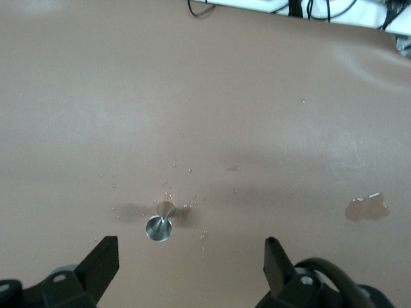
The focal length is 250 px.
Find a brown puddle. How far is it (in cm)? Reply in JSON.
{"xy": [367, 207], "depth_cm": 59.8}
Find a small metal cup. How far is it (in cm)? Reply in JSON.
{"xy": [158, 228], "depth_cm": 45.5}
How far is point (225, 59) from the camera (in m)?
0.549
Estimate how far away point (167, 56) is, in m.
0.541
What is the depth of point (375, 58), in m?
0.570
